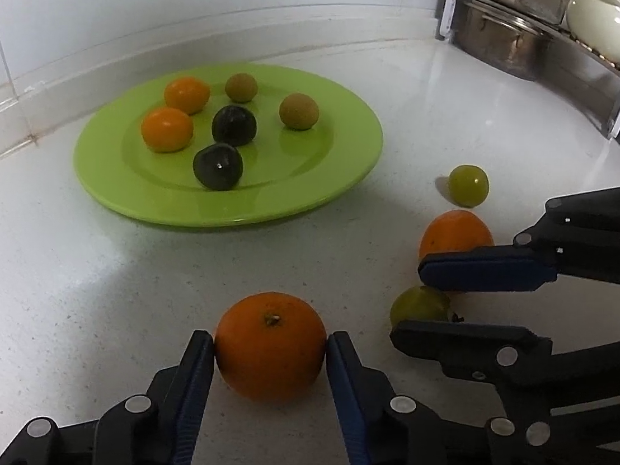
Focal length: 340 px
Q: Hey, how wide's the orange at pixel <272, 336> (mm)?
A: 38
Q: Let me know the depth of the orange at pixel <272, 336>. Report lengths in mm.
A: 109
